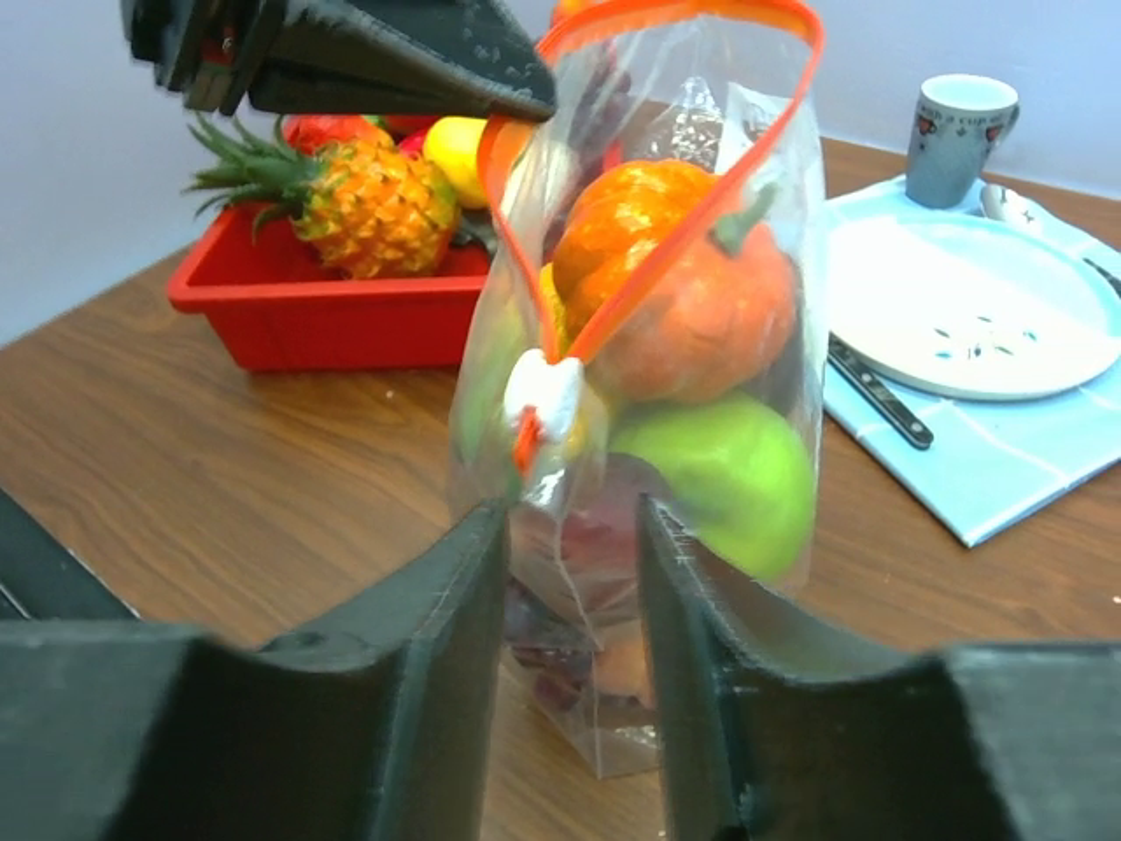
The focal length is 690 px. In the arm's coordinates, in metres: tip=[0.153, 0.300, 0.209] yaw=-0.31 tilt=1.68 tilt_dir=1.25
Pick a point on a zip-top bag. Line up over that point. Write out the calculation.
Zip-top bag: pixel (643, 358)
Going straight down, the gripper lands at: (611, 809)
Offset right in the picture ≈ 0.019 m
Offset up in the picture ≈ 0.041 m
Picture right, in the arm's axes = (cos(yaw), sin(yaw)) = (cos(-0.31), sin(-0.31)) = (0.952, -0.305)
Picture up, in the arm's axes = (-sin(yaw), cos(yaw)) = (0.305, 0.952)
Move = offset right × picture right + offset up × picture up = 0.019 × (0.952, -0.305) + 0.041 × (0.305, 0.952) = (0.031, 0.033) m
Goal = tip + move = (0.153, 0.300) + (0.031, 0.033) = (0.184, 0.333) m
Length of the move = √(0.031² + 0.033²) = 0.045 m
Lined up before moving (within 0.02 m)? 0.045 ≥ 0.02, so no
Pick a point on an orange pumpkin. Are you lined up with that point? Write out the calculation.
Orange pumpkin: pixel (713, 323)
Going straight down, the gripper lands at: (611, 809)
Offset right in the picture ≈ 0.039 m
Offset up in the picture ≈ 0.053 m
Picture right, in the arm's axes = (cos(yaw), sin(yaw)) = (cos(-0.31), sin(-0.31)) = (0.952, -0.305)
Picture up, in the arm's axes = (-sin(yaw), cos(yaw)) = (0.305, 0.952)
Move = offset right × picture right + offset up × picture up = 0.039 × (0.952, -0.305) + 0.053 × (0.305, 0.952) = (0.053, 0.039) m
Goal = tip + move = (0.153, 0.300) + (0.053, 0.039) = (0.206, 0.339) m
Length of the move = √(0.053² + 0.039²) = 0.066 m
Lined up (within 0.02 m)? 0.066 ≥ 0.02, so no
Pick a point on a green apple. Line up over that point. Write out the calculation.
Green apple: pixel (729, 456)
Going straight down, the gripper lands at: (611, 809)
Offset right in the picture ≈ 0.043 m
Offset up in the picture ≈ 0.038 m
Picture right, in the arm's axes = (cos(yaw), sin(yaw)) = (cos(-0.31), sin(-0.31)) = (0.952, -0.305)
Picture up, in the arm's axes = (-sin(yaw), cos(yaw)) = (0.305, 0.952)
Move = offset right × picture right + offset up × picture up = 0.043 × (0.952, -0.305) + 0.038 × (0.305, 0.952) = (0.053, 0.023) m
Goal = tip + move = (0.153, 0.300) + (0.053, 0.023) = (0.206, 0.323) m
Length of the move = √(0.053² + 0.023²) = 0.058 m
Lined up before moving (within 0.02 m)? 0.058 ≥ 0.02, so no
